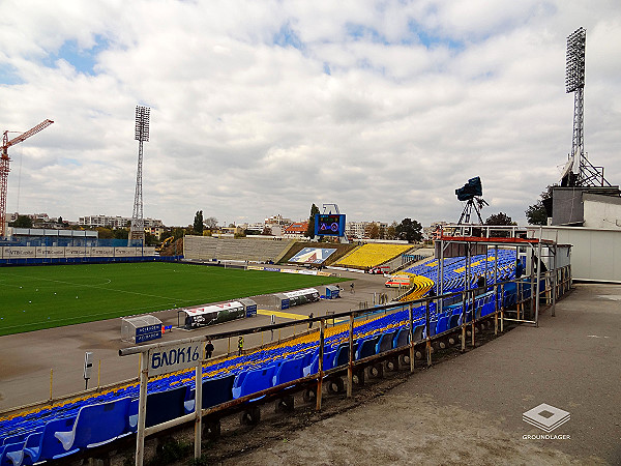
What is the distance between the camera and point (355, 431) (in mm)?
7387

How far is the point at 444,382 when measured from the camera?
1021 cm

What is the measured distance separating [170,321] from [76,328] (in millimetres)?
6563

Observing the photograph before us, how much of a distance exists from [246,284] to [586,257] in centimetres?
3944

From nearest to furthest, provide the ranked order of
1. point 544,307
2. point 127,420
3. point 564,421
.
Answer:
point 127,420
point 564,421
point 544,307

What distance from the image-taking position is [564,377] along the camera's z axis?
10609 mm

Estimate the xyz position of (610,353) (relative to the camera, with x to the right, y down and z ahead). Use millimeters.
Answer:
(9394, 3780, 12977)

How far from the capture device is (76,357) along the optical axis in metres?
22.5

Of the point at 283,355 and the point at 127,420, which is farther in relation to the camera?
the point at 283,355

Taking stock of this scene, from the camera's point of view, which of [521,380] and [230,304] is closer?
[521,380]

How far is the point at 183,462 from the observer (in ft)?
20.5

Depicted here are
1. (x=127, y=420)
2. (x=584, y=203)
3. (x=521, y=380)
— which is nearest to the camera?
(x=127, y=420)

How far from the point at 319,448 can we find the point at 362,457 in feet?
2.35

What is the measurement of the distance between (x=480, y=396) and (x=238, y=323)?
25406mm

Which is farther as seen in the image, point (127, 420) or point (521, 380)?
point (521, 380)

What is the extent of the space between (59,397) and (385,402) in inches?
508

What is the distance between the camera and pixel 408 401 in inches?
352

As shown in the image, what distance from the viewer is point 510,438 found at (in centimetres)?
727

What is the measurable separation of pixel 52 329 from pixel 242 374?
27095 millimetres

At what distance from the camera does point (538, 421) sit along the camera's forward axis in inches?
313

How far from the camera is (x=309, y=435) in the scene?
7.20 m

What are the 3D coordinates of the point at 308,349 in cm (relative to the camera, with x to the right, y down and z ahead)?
(-4, 298, 1061)

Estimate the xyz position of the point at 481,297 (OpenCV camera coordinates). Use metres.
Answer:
(6.92, 2.61, 16.72)
